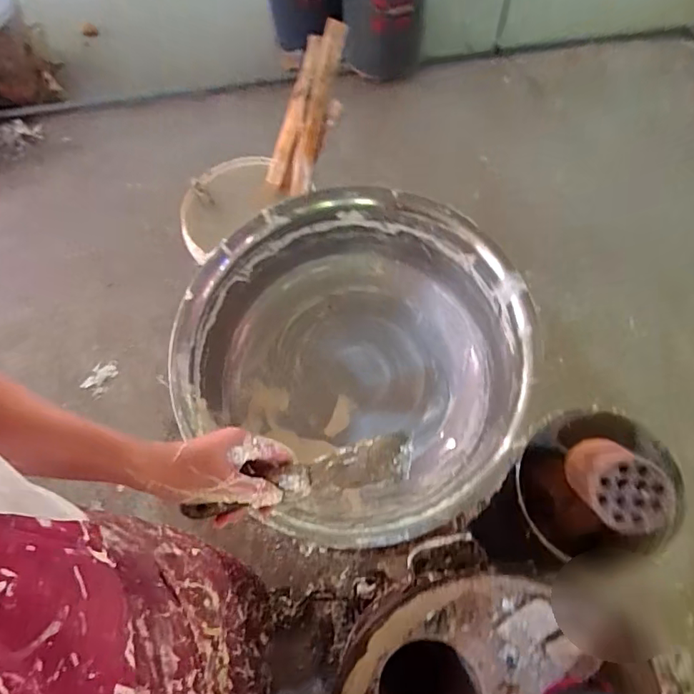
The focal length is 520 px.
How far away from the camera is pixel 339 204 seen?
32.51 inches

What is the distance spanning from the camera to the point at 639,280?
1.634 meters

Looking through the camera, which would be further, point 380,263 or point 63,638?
point 380,263

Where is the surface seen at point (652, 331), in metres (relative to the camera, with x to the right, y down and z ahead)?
(0.939, -0.042, 1.590)

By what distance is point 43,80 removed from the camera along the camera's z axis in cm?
198.2

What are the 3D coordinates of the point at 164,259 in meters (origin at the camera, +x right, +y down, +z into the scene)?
(-0.586, -0.277, 1.696)

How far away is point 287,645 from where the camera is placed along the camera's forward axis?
1.206 metres

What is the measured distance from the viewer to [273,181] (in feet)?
3.475

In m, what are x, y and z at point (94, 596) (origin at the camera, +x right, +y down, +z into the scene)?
(-0.143, 0.141, 0.282)

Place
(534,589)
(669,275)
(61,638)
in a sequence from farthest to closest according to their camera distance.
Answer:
(669,275) > (534,589) > (61,638)

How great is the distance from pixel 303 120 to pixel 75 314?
44.14 inches

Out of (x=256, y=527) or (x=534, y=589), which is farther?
(x=256, y=527)

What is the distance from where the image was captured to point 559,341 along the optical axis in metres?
1.585

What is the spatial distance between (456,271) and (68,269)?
1516 mm

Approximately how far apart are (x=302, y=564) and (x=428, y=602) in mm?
846

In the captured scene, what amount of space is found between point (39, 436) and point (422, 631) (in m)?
0.423

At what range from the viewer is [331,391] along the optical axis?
888mm

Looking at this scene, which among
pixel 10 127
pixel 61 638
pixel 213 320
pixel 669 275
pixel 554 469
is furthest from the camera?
pixel 10 127

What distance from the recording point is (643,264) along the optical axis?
1.646m

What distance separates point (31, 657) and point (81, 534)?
0.266 feet

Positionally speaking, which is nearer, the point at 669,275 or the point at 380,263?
the point at 380,263

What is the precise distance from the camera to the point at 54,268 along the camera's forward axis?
1.839m

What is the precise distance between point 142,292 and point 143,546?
4.331 feet
